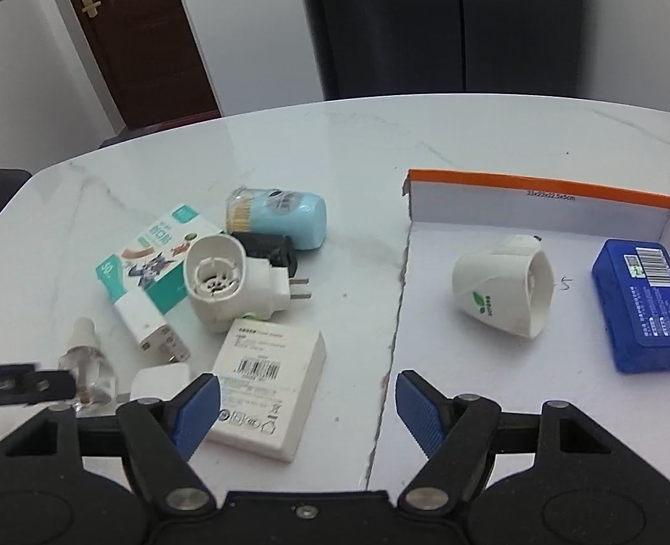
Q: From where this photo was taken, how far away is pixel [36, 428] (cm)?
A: 6.7 centimeters
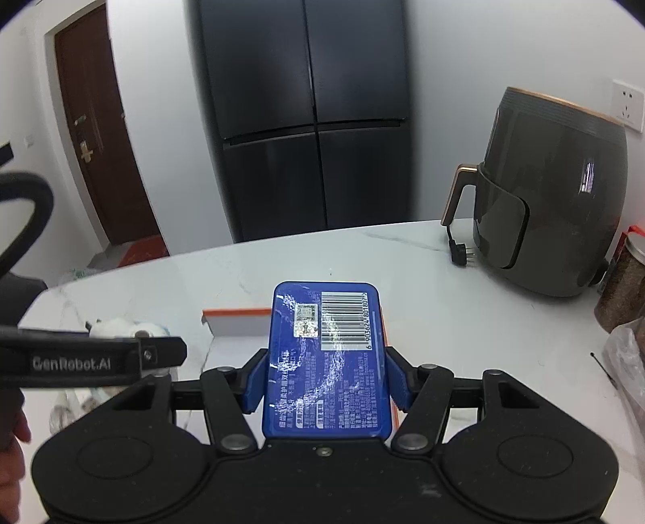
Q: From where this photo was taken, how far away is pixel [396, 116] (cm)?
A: 114.6 centimeters
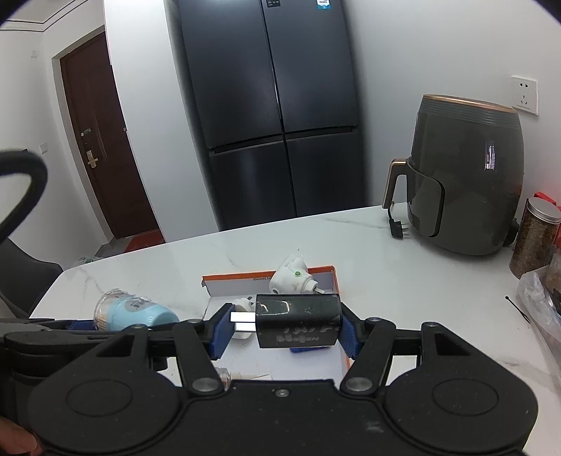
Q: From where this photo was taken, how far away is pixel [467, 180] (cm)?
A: 35.6 centimeters
